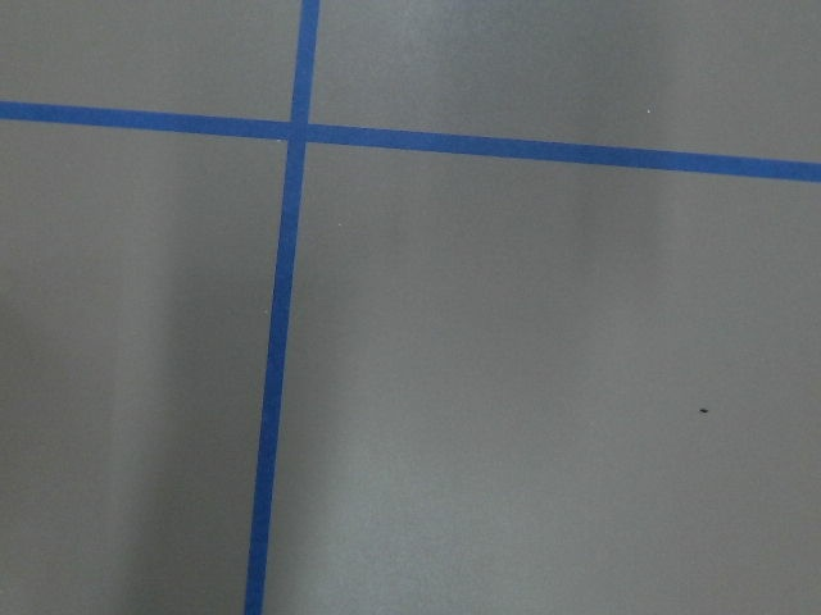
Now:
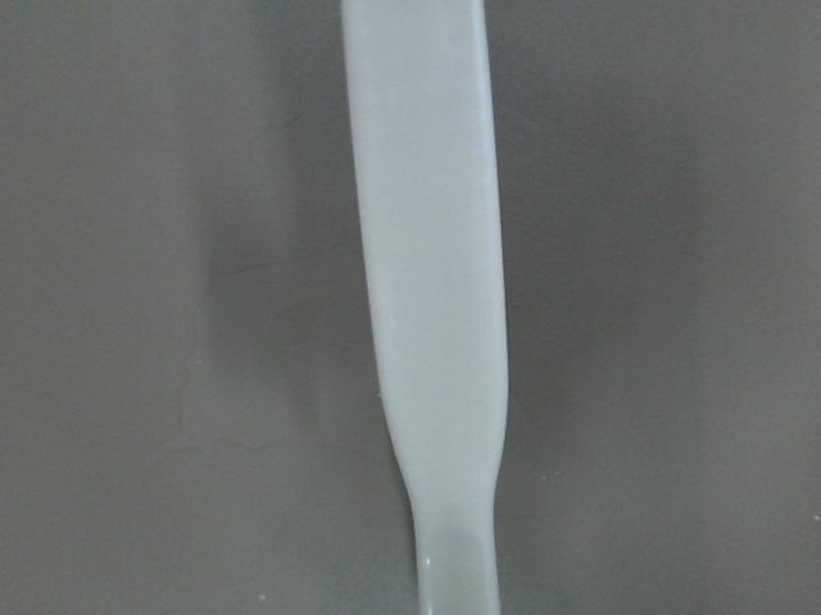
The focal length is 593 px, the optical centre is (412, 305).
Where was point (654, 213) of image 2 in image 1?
[84, 421]
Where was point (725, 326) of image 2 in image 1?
[124, 501]
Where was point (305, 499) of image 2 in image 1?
out of view
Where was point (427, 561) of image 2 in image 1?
out of view
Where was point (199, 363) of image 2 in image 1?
out of view
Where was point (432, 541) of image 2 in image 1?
out of view
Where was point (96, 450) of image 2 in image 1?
out of view
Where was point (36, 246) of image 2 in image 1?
out of view
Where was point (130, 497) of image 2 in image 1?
out of view
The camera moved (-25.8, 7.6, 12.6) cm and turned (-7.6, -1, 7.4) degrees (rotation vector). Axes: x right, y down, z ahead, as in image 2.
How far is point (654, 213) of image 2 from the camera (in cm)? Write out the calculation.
Same point in image 1: (84, 421)
Lens distortion: small
Without the rotation = (84, 421) rotated by (7.6, 1, -7.4) degrees = (116, 380)
Shift in x = 116 - 654 = -538 px
Pixels from centre = 116 - 412 = -296 px
Depth = (focal length * move right - pixels from centre * move ahead) / shift = (593 * (-25.8) - (-296) * 12.6) / (-538) = (-15299.4 - (-3729.6)) / (-538) = -11569.8 / (-538) = 21.5 cm
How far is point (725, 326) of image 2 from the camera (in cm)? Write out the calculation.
Same point in image 1: (124, 501)
Lens distortion: small
Without the rotation = (124, 501) rotated by (7.6, 1, -7.4) degrees = (168, 449)
Shift in x = 168 - 725 = -557 px
Pixels from centre = 168 - 412 = -244 px
Depth = (focal length * move right - pixels from centre * move ahead) / shift = (593 * (-25.8) - (-244) * 12.6) / (-557) = (-15299.4 - (-3074.4)) / (-557) = -12225 / (-557) = 21.9 cm
